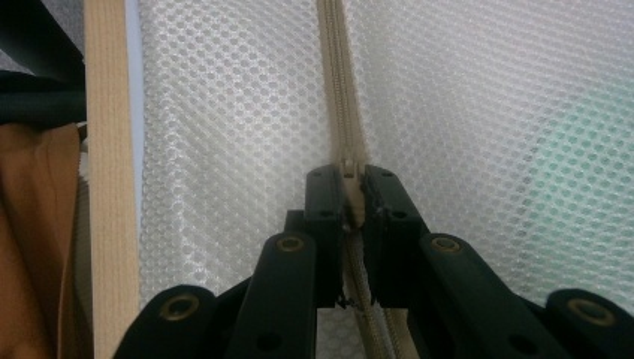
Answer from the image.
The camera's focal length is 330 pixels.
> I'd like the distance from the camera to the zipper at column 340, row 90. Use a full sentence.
Measured from the camera, the zipper at column 340, row 90 is 115 millimetres away.
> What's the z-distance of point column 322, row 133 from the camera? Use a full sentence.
Point column 322, row 133 is at a depth of 112 millimetres.
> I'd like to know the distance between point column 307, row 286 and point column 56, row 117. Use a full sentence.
Between point column 307, row 286 and point column 56, row 117, the distance is 245 millimetres.
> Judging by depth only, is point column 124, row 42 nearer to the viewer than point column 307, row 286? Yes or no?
no
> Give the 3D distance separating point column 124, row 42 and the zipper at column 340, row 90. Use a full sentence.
As the crow flies, point column 124, row 42 to the zipper at column 340, row 90 is 104 millimetres.
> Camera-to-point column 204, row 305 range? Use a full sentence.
In this image, the depth of point column 204, row 305 is roughly 57 millimetres.
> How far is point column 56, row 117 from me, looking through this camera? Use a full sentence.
The distance between the lens and point column 56, row 117 is 218 millimetres.
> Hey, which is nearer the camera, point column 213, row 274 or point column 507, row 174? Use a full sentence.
Point column 213, row 274 and point column 507, row 174 differ in depth, and the closer of them is point column 213, row 274.
